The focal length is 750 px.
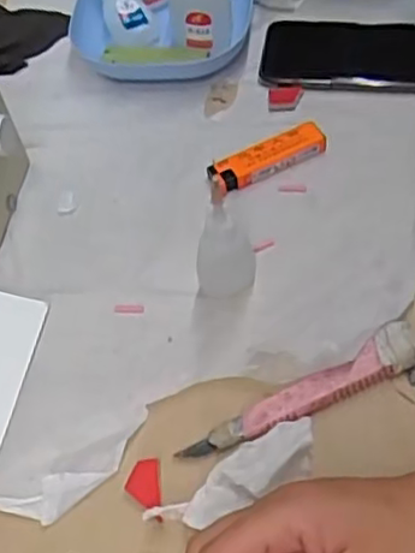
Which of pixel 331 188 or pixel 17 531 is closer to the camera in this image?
pixel 17 531

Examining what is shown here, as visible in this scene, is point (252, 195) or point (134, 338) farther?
point (252, 195)

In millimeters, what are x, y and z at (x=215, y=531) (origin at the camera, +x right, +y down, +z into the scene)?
(4, 112, 324)

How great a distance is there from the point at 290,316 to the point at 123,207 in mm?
142

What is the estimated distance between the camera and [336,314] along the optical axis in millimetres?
430

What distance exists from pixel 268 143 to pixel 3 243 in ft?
0.619

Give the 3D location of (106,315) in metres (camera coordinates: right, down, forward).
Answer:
(-0.062, 0.024, 0.457)

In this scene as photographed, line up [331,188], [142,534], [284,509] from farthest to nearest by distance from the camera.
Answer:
1. [331,188]
2. [142,534]
3. [284,509]

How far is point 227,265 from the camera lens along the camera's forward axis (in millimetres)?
444

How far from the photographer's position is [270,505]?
310 mm

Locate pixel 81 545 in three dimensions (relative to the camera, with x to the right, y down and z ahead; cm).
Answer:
(-6.4, 13.7, 37.7)

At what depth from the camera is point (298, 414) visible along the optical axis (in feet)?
1.308

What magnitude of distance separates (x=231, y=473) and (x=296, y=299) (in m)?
0.118

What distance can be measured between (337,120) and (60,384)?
26.1 centimetres

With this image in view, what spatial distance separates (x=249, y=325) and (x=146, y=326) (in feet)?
0.205

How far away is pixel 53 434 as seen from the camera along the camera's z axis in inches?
16.26

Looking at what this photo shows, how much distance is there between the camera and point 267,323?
43.3cm

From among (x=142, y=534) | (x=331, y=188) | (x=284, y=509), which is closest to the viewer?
(x=284, y=509)

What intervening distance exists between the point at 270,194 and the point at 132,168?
97mm

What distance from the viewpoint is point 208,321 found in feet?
1.457

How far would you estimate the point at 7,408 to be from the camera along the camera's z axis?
0.424 meters

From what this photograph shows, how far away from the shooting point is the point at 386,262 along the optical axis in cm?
45.5

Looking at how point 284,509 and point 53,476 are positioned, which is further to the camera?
point 53,476
